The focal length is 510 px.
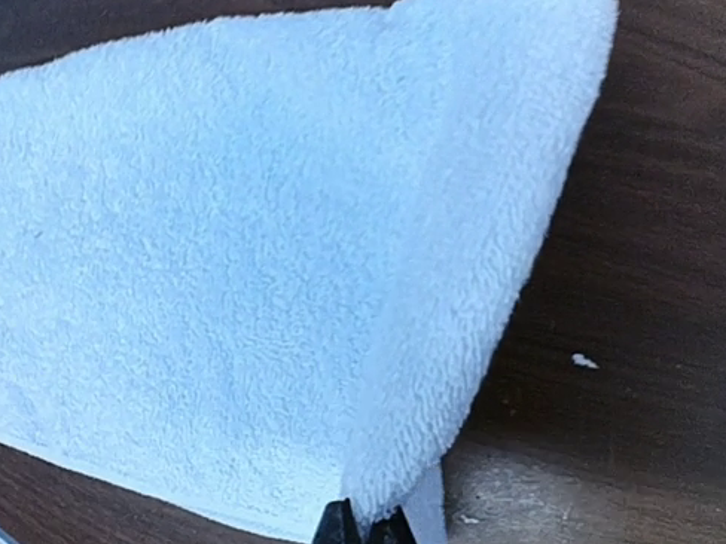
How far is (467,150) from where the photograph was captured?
4.46 inches

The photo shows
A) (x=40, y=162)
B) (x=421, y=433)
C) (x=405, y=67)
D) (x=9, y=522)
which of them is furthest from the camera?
(x=9, y=522)

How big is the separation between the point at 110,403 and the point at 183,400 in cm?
3.2

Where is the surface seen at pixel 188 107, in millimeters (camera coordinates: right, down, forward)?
(-59, -55, 156)

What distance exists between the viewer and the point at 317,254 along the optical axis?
0.500 ft

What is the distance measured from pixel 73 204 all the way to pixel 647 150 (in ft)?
0.665

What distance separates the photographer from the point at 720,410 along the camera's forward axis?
0.135 m

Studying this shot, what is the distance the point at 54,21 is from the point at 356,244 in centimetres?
19.2

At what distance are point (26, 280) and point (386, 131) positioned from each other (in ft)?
0.503

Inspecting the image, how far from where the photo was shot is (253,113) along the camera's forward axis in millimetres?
152

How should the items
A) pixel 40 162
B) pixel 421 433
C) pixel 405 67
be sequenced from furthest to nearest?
1. pixel 40 162
2. pixel 405 67
3. pixel 421 433

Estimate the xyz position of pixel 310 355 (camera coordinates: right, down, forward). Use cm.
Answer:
(-1.6, 2.6, 15.3)

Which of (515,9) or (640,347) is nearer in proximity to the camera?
(515,9)

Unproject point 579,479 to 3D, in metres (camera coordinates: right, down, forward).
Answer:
(0.070, 0.068, 0.145)

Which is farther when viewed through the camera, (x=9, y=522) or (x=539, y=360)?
(x=9, y=522)

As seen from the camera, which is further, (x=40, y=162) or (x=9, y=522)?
(x=9, y=522)

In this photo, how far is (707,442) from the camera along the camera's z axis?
135 millimetres

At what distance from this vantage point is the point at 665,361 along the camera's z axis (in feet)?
0.458

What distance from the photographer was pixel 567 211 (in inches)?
5.77

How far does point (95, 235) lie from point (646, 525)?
220mm

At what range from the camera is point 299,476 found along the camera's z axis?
0.153 meters

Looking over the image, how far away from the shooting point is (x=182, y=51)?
153mm

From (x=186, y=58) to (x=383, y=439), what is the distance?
135 millimetres
